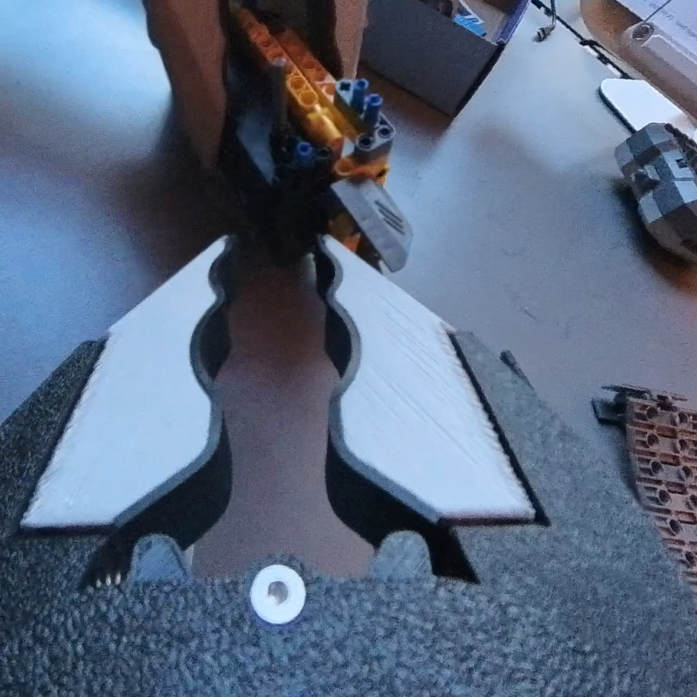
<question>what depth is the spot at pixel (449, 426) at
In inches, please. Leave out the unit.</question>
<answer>3.2</answer>
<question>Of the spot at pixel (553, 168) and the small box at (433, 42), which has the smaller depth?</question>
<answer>small box at (433, 42)</answer>
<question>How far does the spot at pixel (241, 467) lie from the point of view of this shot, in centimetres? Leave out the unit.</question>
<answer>17.3</answer>
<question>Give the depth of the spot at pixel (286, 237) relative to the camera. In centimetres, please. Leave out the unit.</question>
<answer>17.8</answer>
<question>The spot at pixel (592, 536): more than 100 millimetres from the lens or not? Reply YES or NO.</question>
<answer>NO.</answer>
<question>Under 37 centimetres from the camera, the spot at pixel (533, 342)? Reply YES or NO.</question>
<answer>YES.</answer>
